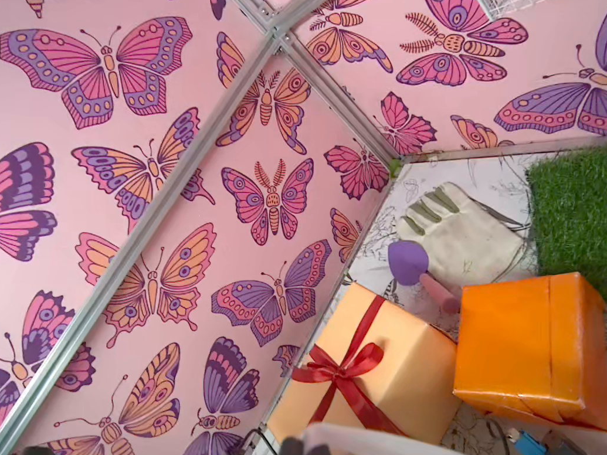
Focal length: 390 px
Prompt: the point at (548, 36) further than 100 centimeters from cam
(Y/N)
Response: N.

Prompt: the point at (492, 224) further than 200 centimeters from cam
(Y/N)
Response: N.

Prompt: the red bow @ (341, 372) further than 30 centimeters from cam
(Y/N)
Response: Y.

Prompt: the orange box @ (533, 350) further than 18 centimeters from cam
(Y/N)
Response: Y.

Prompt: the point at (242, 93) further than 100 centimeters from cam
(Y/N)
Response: N.

